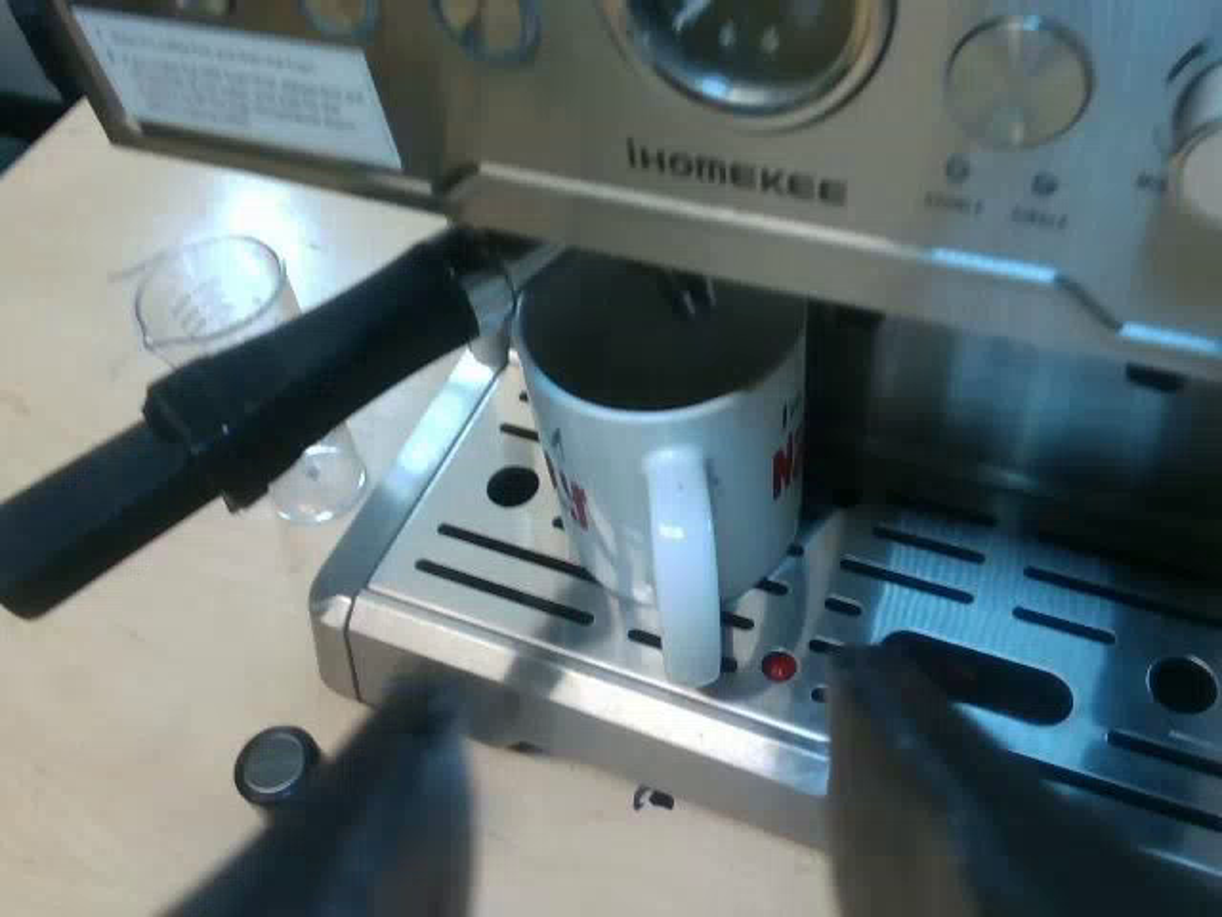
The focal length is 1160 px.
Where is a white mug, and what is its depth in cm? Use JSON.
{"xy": [659, 449], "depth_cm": 30.5}
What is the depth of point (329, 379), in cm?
25.7
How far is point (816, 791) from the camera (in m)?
0.34
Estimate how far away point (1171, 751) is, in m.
0.33
